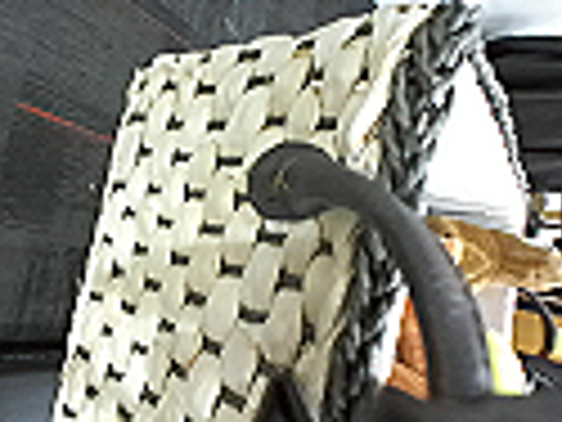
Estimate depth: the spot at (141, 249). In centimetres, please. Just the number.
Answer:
18.1
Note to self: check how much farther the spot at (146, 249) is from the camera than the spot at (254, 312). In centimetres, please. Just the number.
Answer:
3.8
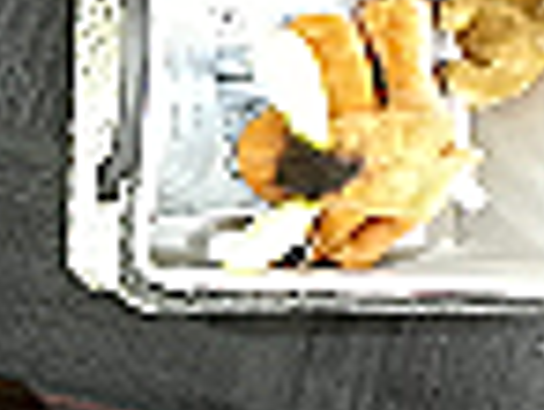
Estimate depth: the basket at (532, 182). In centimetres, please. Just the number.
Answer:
57.4
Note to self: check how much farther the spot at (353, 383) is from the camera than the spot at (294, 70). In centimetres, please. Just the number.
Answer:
25.8
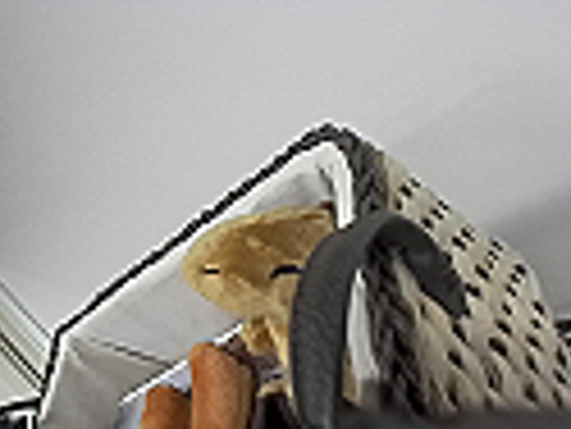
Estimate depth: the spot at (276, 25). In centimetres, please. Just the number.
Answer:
41.4
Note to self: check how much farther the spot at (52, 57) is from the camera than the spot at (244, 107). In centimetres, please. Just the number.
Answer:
9.8
